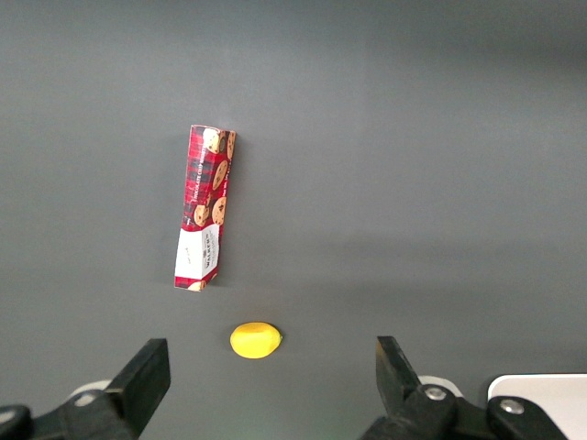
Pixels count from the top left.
[request] distance camera the lemon at (255, 340)
No need to be exact. Tell me briefly.
[reply] 563 mm from the camera.
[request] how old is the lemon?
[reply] Can't tell from a photo.
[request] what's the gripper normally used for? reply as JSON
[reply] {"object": "gripper", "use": "grasping and holding objects"}
[request] How far is the spot at pixel (41, 112) from where the picture was taken? No need to be exact. Answer in a sentence.
[reply] It's 528 mm away.
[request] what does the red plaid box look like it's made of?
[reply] It looks like printed cardboard.
[request] Quick one: depth of the box at (205, 207)? No need to be exact. Tell me briefly.
[reply] 494 mm, roughly.
[request] the depth at the spot at pixel (187, 345)? No need to be exact. Tell me briefly.
[reply] Estimated at 605 mm.
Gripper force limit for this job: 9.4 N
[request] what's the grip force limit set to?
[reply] The gripper force limit is 9.4 N.
